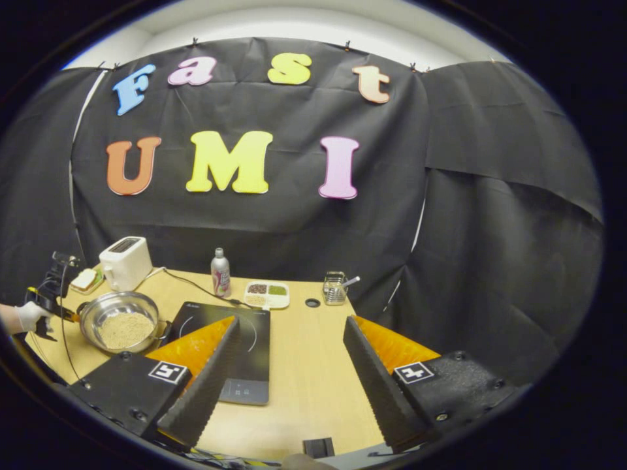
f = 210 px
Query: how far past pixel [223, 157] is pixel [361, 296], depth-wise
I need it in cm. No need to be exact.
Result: 25 cm
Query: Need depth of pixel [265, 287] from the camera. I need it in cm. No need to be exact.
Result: 74 cm
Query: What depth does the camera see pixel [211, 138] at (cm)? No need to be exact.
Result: 72 cm
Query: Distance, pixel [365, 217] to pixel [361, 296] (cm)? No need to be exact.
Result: 45 cm
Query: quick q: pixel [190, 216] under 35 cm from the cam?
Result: No
